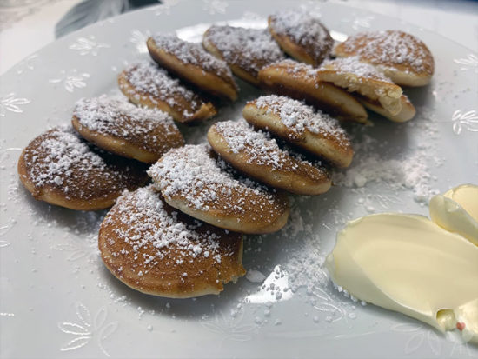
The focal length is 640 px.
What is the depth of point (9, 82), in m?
0.259
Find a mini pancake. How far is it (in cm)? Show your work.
Pixel: (166, 249)
Edges: (102, 224), (242, 275)
Size in the image = √((242 - 102)² + (275 - 224)²) = 149 px
Real size ≈ 4.8 cm
Distance from the camera = focal length · real size / size in the image = 640 · 4.8 / 149 = 20.6 cm
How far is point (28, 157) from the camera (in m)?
0.226
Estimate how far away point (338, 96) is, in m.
0.228
